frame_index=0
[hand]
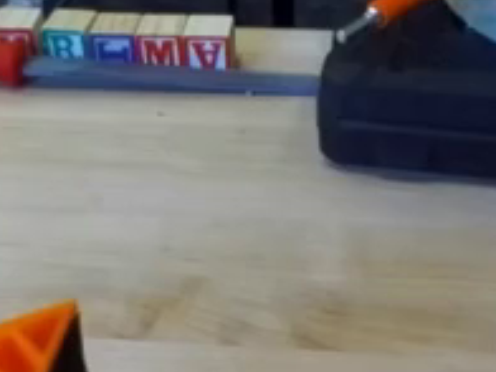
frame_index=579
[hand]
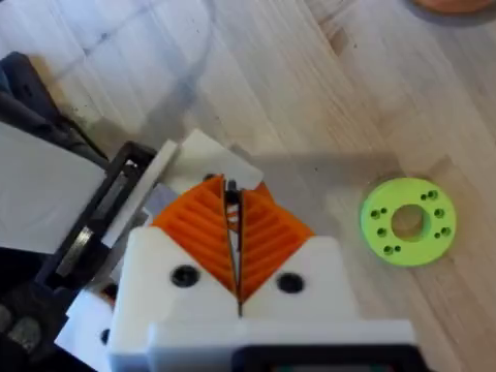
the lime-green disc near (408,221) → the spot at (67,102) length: 15.2 inches.
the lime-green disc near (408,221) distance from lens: 15.5 inches.
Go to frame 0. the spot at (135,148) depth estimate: 21.0 inches.
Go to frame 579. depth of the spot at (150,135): 16.1 inches.
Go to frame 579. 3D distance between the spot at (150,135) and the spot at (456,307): 14.6 inches.
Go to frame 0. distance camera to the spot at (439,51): 19.3 inches.
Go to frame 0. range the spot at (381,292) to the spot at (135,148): 7.1 inches.
